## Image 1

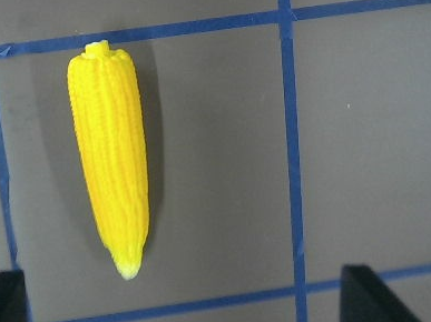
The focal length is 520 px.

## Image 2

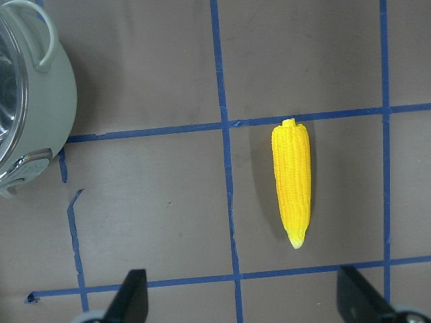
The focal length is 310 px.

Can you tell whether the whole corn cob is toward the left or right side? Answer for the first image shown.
left
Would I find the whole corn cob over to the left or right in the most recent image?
right
